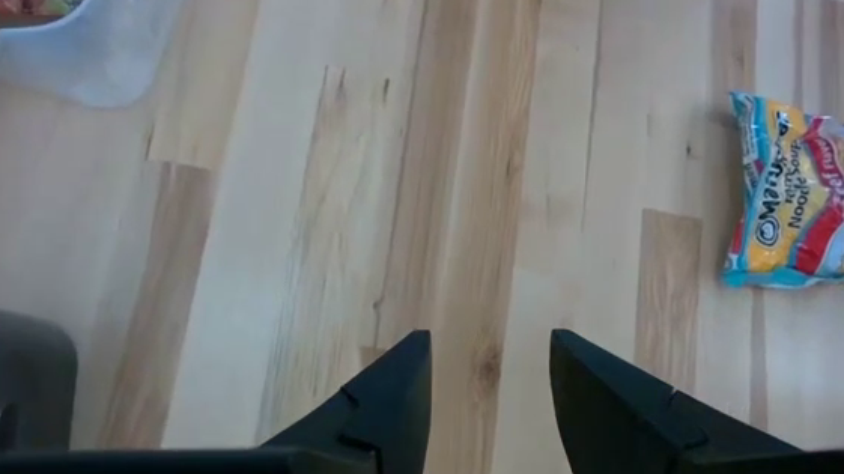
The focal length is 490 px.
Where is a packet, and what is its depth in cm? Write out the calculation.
Position in the image: (807, 241)
Edge pixels: (811, 284), (819, 117)
Size in pixels = √((819 - 811)² + (284 - 117)²) = 167 px
Actual size ≈ 11.7 cm
Depth = focal length · actual size / size in pixels = 490 · 11.7 / 167 = 34.3 cm
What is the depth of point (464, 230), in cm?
29.9
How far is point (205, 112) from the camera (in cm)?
27.6
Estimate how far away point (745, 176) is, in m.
0.324
